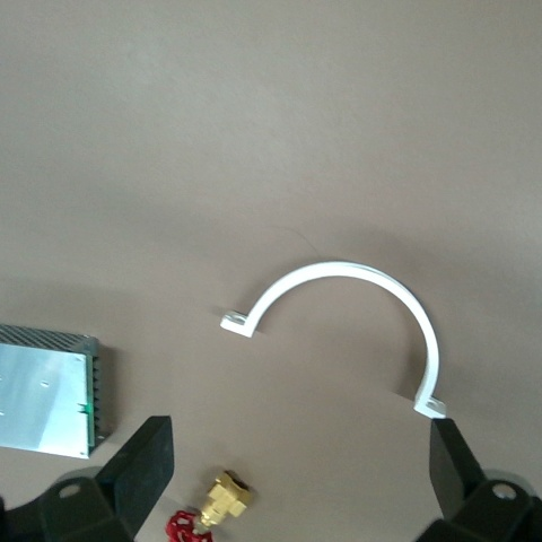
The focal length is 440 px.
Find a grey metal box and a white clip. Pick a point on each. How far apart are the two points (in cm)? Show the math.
Grey metal box: at (29, 378), depth ≈ 36.7 cm
White clip: at (238, 322), depth ≈ 36.0 cm
Gap across the image ≈ 18.5 cm
Depth gap = 36.7 - 36.0 = 0.7 cm
Straight-line distance = sqrt(gap across the image^2 + depth gap^2) = sqrt(18.5^2 + 0.7^2) = 18.5 cm
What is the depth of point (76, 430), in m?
0.373
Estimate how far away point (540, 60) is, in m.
0.321
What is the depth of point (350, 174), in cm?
34.8
